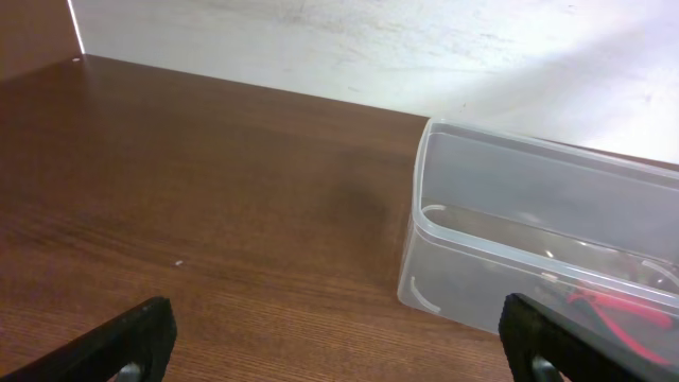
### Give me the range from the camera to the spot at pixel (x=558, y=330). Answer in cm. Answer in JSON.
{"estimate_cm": 7.3}

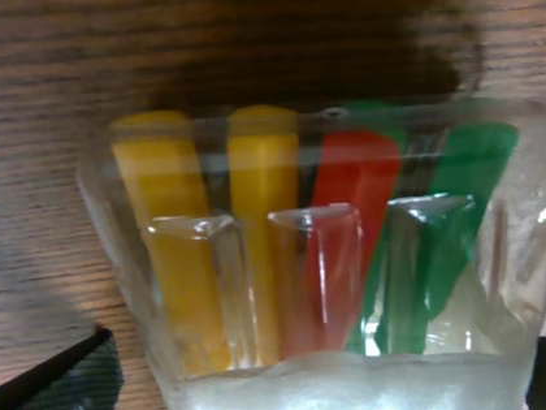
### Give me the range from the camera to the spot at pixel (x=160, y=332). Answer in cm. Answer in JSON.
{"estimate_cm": 7.1}

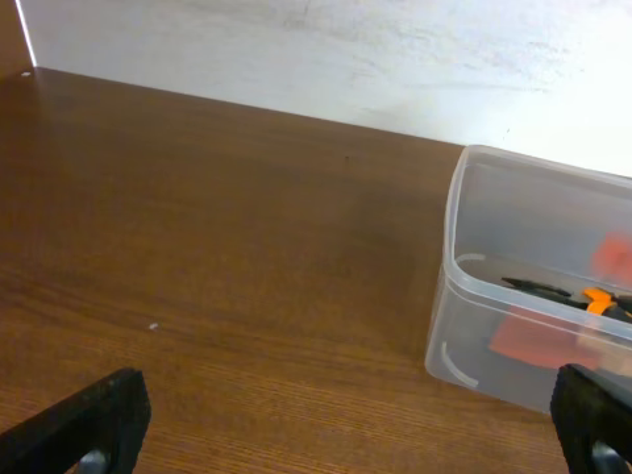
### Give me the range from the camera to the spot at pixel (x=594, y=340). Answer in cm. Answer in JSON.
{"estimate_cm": 20.2}

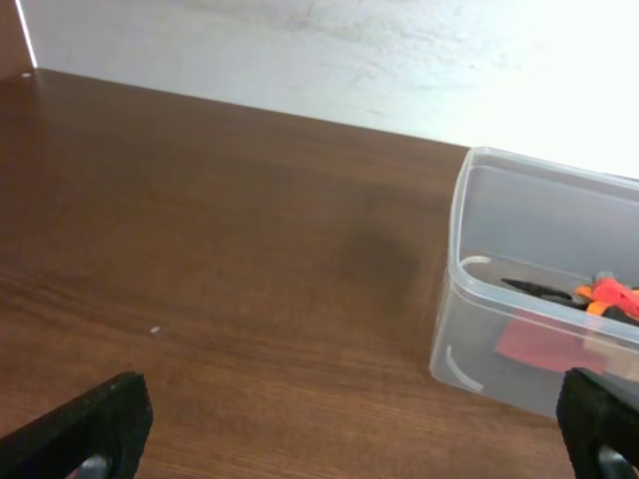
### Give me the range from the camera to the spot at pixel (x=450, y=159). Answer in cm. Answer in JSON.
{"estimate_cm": 55.9}

